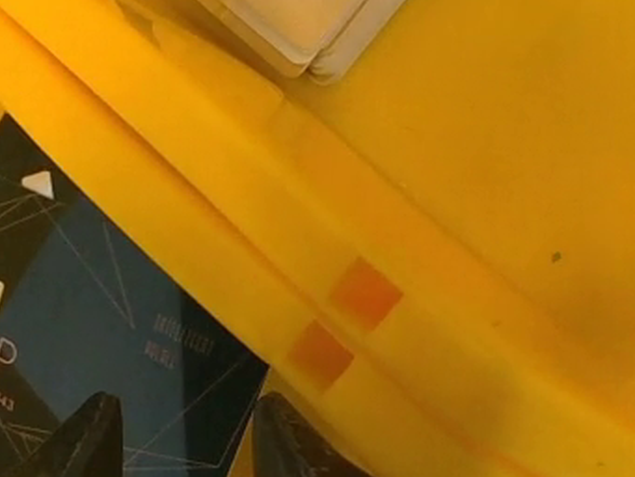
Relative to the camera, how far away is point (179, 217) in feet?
0.348

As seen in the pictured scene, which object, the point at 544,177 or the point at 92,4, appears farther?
the point at 544,177

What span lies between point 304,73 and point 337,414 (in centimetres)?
9.8

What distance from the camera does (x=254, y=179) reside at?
0.103m

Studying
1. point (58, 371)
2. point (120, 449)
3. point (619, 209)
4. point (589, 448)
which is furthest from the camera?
point (58, 371)

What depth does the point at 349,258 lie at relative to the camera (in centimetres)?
9.8

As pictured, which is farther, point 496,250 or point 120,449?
point 496,250

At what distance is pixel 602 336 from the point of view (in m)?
0.158

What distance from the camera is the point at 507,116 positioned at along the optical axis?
166mm

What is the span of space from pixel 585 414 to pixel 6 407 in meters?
0.141

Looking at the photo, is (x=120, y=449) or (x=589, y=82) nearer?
(x=120, y=449)

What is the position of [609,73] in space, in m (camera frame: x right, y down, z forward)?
(0.052, -0.030, 0.160)

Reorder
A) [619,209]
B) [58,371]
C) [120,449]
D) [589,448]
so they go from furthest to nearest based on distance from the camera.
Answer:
[58,371]
[619,209]
[120,449]
[589,448]

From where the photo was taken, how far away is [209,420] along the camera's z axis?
170 millimetres

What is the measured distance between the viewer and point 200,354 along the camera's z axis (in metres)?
0.170

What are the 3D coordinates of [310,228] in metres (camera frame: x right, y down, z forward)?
(-0.001, -0.001, 0.100)

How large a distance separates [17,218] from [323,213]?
0.112 m

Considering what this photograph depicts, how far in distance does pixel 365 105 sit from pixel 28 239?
83 millimetres

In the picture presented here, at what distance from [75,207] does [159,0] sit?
0.049 m

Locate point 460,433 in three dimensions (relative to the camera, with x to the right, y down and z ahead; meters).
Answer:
(0.016, 0.023, 0.096)

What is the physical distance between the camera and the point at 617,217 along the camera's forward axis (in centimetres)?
15.8

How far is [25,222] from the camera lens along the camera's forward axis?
7.30 inches

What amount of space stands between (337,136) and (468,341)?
0.293ft
